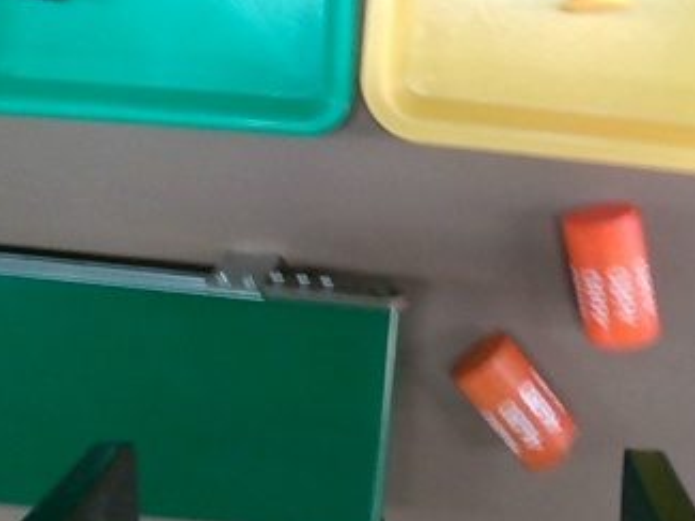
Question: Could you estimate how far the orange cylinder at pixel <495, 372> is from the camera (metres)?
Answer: Maybe 0.521 metres.

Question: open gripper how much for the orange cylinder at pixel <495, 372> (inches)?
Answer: The orange cylinder at pixel <495, 372>: about 1.7 inches.

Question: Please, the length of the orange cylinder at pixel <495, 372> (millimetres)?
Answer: Somewhere around 92 millimetres.

